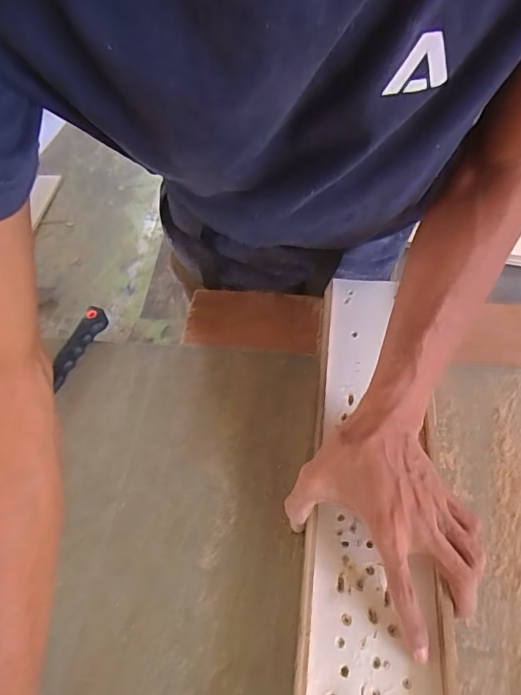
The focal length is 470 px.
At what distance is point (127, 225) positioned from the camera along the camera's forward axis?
6.389ft

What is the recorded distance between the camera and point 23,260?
0.908 ft

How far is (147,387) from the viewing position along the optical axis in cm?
51.4

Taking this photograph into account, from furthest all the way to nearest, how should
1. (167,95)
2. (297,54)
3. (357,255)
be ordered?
(357,255) > (167,95) > (297,54)

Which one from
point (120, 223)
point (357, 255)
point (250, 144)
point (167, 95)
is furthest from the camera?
point (120, 223)

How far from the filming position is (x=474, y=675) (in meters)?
0.35

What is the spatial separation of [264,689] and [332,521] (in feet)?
0.43

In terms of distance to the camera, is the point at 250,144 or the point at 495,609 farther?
the point at 495,609

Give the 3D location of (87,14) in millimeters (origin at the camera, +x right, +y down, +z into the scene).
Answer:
(-79, -152, 215)

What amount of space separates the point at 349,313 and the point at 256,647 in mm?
342

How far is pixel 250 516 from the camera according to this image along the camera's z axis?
0.43 meters

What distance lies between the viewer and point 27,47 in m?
0.23

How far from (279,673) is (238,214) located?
1.225ft

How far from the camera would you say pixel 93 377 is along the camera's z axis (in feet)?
1.75

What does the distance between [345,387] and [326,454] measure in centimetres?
11.3

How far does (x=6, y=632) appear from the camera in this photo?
293 millimetres

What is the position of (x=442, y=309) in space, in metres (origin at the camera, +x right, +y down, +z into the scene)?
(0.145, -0.030, 0.374)

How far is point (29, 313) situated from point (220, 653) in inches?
11.56

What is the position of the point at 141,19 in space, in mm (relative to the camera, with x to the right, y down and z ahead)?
(-55, -153, 219)

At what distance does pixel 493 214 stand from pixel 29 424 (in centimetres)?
36.9

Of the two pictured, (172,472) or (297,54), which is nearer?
(297,54)

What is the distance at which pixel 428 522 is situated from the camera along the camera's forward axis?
0.35m

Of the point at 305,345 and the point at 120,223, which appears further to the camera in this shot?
the point at 120,223
